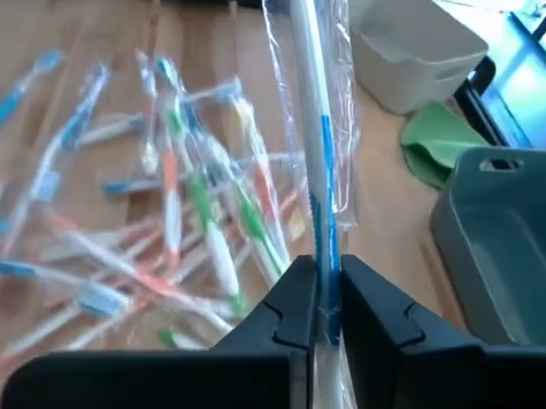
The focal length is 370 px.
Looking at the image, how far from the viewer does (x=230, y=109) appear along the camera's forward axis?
40.3 centimetres

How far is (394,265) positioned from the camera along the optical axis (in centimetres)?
33.4

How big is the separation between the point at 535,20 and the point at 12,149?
3782 millimetres

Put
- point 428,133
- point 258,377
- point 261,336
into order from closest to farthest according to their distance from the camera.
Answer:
point 258,377 < point 261,336 < point 428,133

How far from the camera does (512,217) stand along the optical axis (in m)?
0.386

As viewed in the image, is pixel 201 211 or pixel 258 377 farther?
pixel 201 211

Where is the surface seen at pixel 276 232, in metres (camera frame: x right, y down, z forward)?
(0.003, 0.023, 0.303)

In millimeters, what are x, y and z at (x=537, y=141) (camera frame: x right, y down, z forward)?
(1451, -344, 1949)

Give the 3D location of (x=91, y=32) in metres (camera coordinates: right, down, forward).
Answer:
(-0.216, -0.205, 0.454)

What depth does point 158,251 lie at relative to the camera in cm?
28.7

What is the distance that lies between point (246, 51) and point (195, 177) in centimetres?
24.9

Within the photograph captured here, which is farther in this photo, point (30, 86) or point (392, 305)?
point (30, 86)

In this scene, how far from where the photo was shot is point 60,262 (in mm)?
276

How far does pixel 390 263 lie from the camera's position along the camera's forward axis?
33.4 cm

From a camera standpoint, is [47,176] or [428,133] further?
[428,133]

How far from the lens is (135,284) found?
0.861ft

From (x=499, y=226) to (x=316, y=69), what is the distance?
0.361 metres

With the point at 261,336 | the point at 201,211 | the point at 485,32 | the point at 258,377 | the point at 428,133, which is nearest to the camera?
the point at 258,377

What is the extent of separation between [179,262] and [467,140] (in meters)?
0.361

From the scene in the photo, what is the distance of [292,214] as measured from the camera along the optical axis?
33.6 centimetres

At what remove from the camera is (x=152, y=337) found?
0.262 m

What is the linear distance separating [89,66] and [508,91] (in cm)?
250.9

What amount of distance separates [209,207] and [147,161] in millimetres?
69
